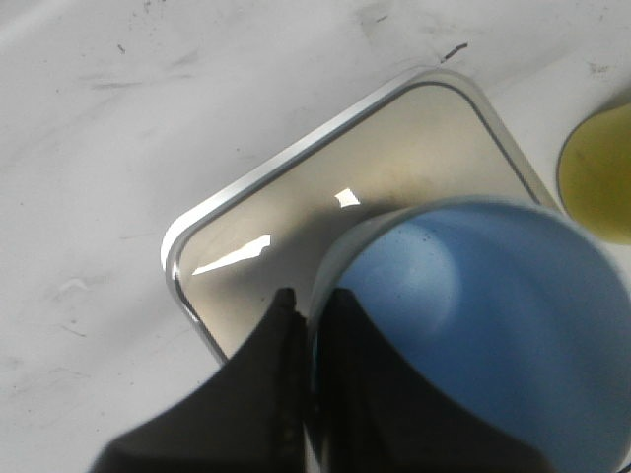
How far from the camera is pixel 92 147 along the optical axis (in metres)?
0.22

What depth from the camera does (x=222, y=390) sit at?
0.239ft

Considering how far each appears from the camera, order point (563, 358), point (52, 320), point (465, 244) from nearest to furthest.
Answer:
point (563, 358), point (465, 244), point (52, 320)

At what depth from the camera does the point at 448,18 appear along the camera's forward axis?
224 millimetres

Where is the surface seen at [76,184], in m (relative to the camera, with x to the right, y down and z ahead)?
(-0.107, -0.013, 0.217)

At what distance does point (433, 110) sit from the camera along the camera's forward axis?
0.18m

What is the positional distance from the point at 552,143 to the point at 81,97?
0.21 metres

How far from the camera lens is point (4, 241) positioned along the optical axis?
0.709ft

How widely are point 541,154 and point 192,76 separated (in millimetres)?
164

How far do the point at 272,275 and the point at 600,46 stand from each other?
0.19 metres

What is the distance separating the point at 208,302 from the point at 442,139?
10.7 centimetres

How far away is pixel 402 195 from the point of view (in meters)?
0.18

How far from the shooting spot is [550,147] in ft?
0.74

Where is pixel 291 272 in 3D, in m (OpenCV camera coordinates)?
(-0.009, 0.022, 0.181)

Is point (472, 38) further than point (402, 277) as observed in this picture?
Yes

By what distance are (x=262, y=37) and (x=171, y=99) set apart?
0.05 metres

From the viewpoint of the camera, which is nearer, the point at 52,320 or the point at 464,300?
the point at 464,300

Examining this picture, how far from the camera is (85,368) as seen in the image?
0.713 ft

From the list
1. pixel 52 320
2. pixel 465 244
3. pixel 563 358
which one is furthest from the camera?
pixel 52 320

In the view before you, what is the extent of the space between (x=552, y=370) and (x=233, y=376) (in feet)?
0.34

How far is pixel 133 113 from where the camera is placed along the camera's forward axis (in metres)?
0.22

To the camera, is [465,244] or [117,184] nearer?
[465,244]

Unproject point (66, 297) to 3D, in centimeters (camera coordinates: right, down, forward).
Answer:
(-11.1, 3.7, 21.7)
